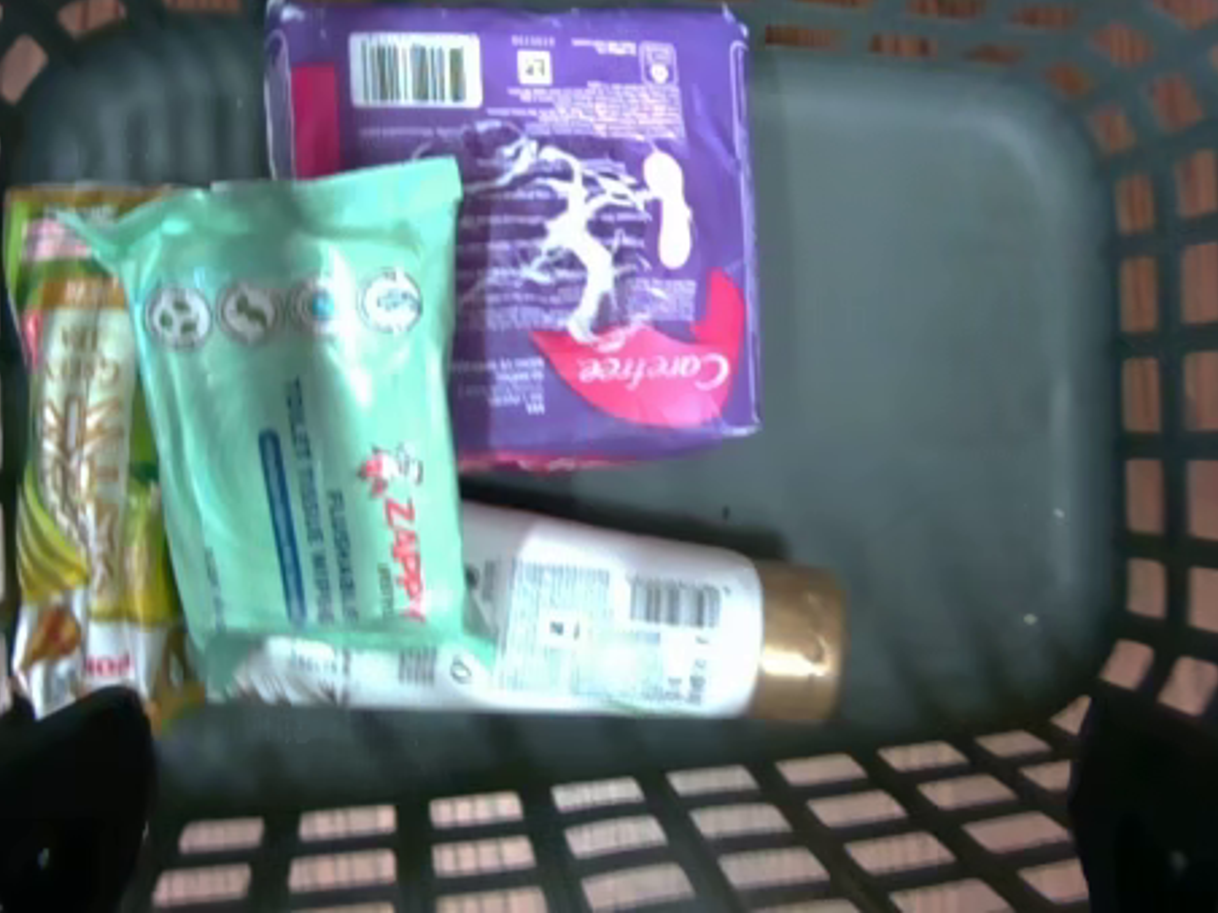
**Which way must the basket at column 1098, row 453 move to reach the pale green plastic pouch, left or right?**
left

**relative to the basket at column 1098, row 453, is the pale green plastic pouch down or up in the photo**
up

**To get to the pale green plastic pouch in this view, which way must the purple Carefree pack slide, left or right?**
left

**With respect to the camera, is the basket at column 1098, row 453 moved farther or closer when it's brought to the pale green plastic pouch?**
closer

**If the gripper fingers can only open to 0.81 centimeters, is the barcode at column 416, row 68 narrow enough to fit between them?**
no

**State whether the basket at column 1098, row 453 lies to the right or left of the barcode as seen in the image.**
right

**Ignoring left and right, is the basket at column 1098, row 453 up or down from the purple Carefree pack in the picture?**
down

